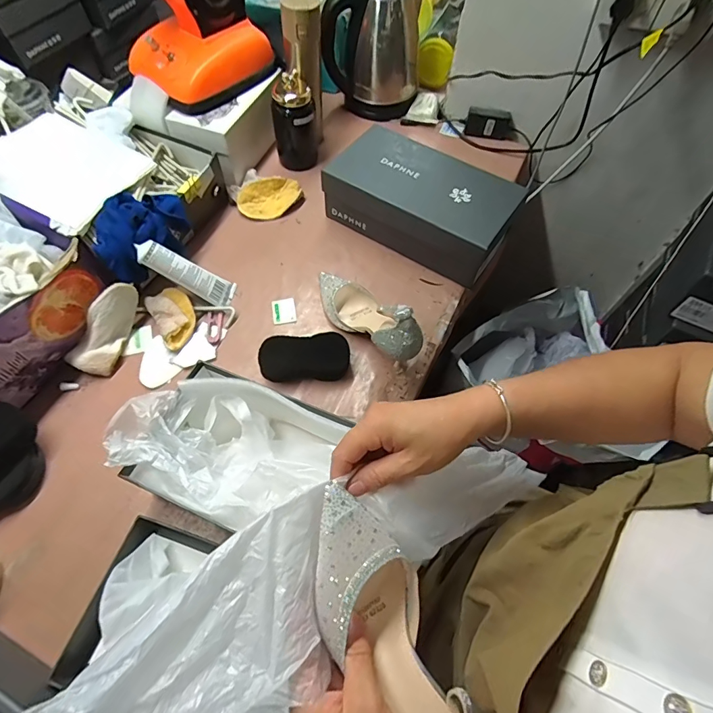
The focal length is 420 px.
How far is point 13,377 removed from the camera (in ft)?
1.759

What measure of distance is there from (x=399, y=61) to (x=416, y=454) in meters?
0.837

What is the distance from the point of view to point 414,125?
87.3 cm

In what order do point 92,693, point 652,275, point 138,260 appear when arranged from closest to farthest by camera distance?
point 92,693 → point 138,260 → point 652,275

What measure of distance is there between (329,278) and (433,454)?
40.4 centimetres

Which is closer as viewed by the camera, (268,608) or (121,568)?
(268,608)

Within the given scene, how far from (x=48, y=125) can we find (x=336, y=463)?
814 mm

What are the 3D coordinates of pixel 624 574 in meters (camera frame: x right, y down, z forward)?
(0.150, 0.122, 0.235)

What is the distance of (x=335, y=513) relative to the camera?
315 mm

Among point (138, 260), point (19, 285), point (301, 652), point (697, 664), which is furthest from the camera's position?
point (138, 260)

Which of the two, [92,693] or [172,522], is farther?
[172,522]

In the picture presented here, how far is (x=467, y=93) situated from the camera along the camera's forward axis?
838 millimetres

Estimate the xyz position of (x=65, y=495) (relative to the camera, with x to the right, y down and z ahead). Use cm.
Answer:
(-36.5, 17.5, 52.9)

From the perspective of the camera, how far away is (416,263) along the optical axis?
712 millimetres

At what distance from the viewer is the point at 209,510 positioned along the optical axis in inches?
17.05

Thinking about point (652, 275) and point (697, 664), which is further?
point (652, 275)

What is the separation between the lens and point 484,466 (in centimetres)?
43.0

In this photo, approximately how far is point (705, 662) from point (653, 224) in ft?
3.339

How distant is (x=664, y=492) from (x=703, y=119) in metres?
0.908

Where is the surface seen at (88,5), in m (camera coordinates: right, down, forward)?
(-0.536, -0.701, 0.840)

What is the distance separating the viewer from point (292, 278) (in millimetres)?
693

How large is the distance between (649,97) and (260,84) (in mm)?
670

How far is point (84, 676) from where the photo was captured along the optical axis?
252mm
